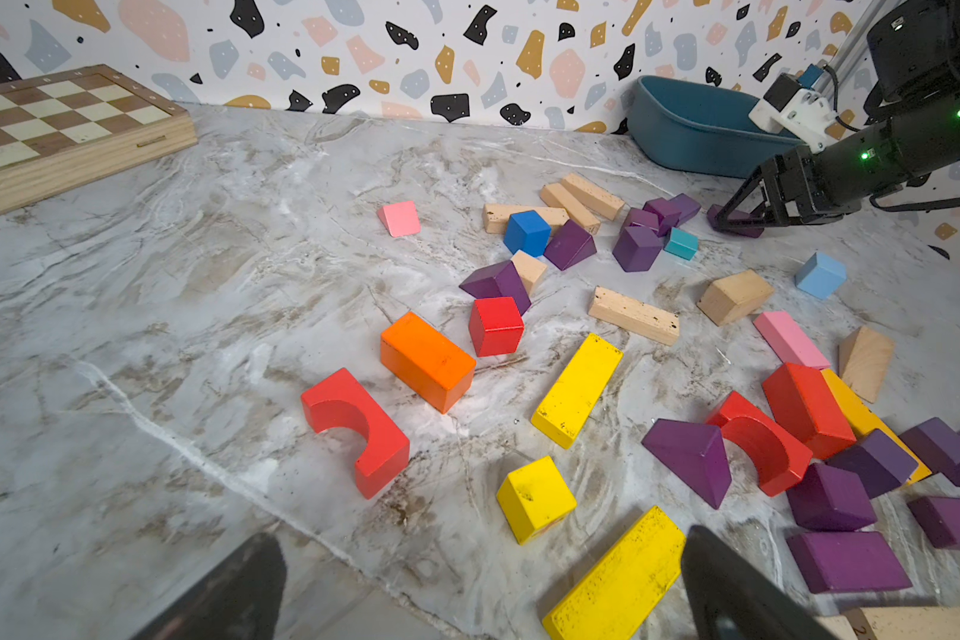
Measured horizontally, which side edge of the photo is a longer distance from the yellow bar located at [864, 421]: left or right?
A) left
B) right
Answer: A
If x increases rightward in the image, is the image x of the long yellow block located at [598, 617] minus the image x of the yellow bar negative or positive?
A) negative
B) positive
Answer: A
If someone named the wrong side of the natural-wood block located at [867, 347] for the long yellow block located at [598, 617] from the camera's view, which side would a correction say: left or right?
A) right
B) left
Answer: B
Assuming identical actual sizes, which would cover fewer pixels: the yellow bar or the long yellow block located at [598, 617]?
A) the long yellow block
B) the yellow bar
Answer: B
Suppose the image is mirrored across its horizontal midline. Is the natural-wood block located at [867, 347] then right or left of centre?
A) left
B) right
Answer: B
